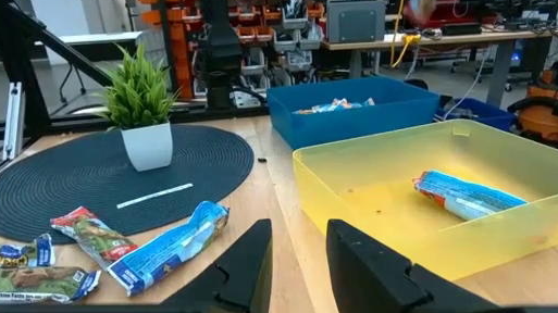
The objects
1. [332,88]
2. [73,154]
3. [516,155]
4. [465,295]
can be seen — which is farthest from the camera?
[332,88]

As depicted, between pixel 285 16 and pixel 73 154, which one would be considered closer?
pixel 73 154

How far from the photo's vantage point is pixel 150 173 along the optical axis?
494mm

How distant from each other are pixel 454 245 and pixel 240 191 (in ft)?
0.82

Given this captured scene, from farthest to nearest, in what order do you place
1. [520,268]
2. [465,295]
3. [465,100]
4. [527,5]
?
[527,5] → [465,100] → [520,268] → [465,295]

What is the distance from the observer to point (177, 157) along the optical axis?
544 mm

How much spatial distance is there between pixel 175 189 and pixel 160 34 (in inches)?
98.67

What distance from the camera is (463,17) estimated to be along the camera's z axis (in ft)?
12.74

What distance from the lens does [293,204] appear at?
412 mm

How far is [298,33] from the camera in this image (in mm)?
2233

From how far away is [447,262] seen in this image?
0.28 meters

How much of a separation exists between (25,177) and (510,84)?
13.664 feet

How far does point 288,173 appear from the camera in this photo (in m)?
0.49

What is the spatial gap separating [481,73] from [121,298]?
4284mm

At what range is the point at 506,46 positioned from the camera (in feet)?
8.93

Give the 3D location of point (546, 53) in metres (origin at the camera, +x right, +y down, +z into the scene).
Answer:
(2.554, -0.979, 3.472)

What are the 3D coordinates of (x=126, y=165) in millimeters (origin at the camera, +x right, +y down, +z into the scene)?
(-229, 14, 519)

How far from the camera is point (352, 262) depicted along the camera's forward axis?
8.2 centimetres

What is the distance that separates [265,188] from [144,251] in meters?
0.18

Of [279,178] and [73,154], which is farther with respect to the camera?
[73,154]

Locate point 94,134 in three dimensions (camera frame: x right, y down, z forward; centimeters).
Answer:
(-34.9, -4.2, 64.9)

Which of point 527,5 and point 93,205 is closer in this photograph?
point 93,205

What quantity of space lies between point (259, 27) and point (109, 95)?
6.523 ft
